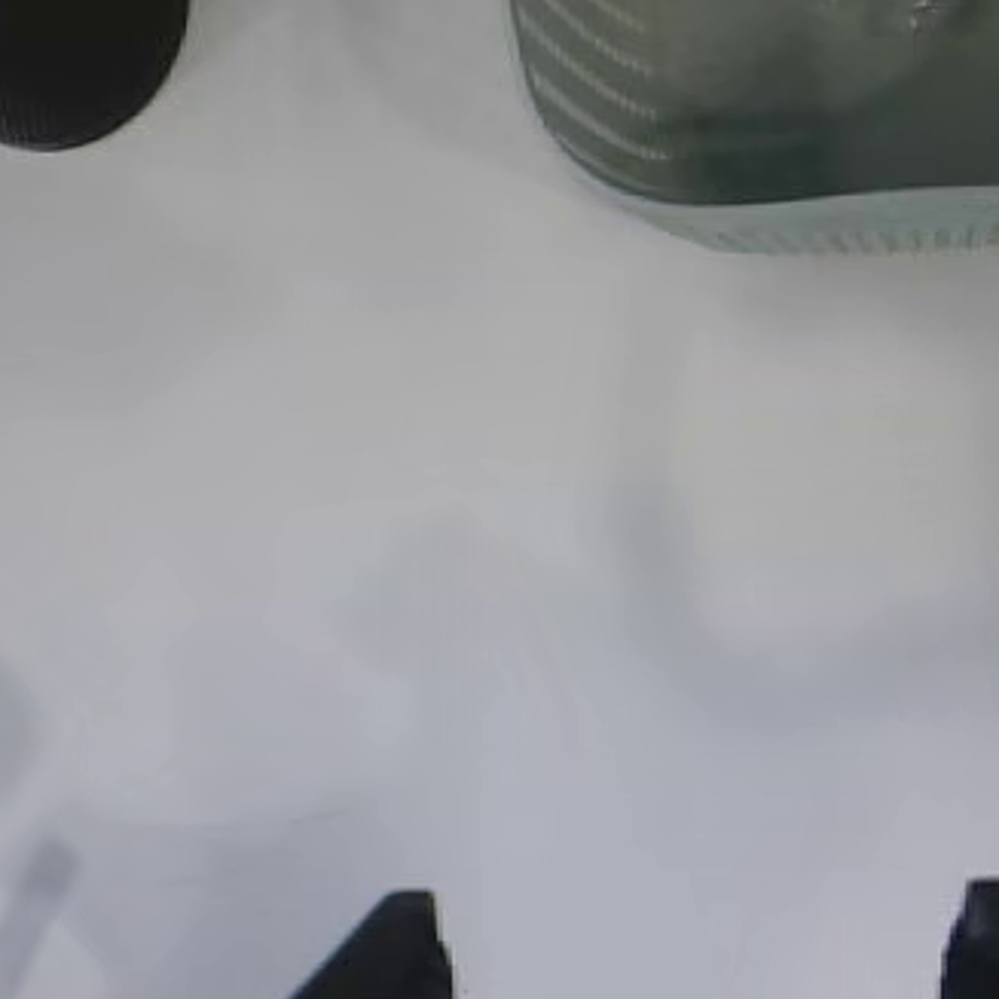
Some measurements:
Horizontal and vertical move so the jaws point at the pale green woven basket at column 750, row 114? Measure in metres. Reply in plain English.
0.021 metres right and 0.032 metres up to line up with the pale green woven basket.
